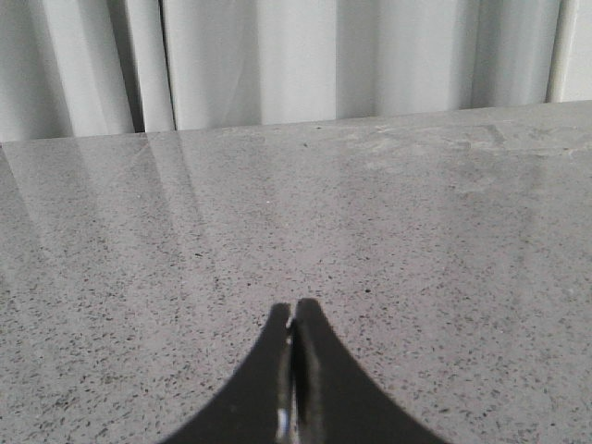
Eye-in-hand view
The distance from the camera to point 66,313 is 10.9 in.
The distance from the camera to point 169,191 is 17.6 in.
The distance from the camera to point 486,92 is 25.9 in.
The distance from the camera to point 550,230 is 12.8 in.
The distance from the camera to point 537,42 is 24.1 in.
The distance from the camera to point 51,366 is 9.3 in.
